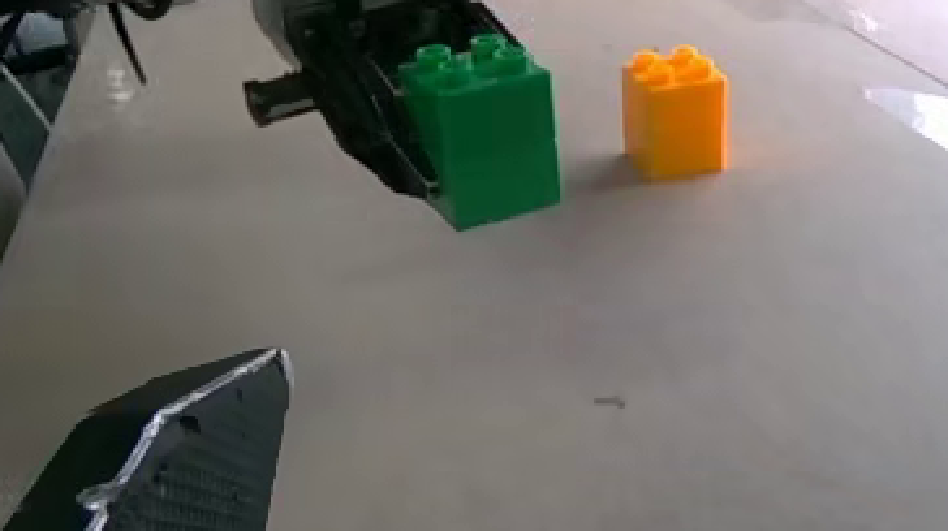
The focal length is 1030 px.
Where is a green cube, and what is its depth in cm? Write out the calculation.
Location: (480, 105)
Endpoints: (469, 53), (505, 216)
Apparent span = √((505 − 469)² + (216 − 53)²) = 167 px
Physical span ≈ 4.2 cm
Depth = focal length × physical span / apparent span = 1030 × 4.2 / 167 = 25.9 cm
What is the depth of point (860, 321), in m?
0.295
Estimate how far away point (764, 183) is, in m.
0.375
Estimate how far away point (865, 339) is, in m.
0.287
